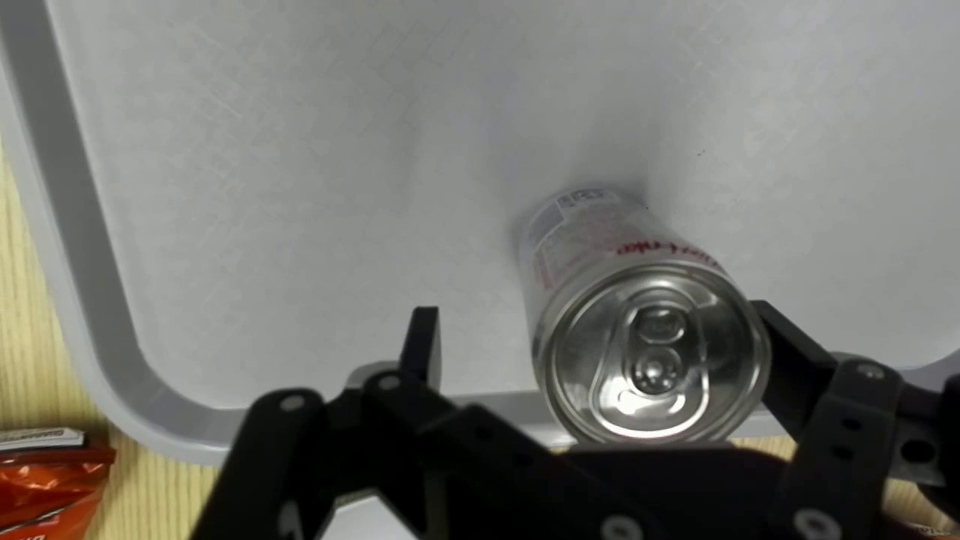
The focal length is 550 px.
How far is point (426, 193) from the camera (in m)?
0.225
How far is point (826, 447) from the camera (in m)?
0.083
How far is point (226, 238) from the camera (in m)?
0.231
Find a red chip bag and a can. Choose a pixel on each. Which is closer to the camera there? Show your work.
Red chip bag: pixel (55, 460), depth ≈ 23.3 cm
Can: pixel (651, 342), depth ≈ 13.0 cm
Compare the depths: 13.0 < 23.3
Answer: can
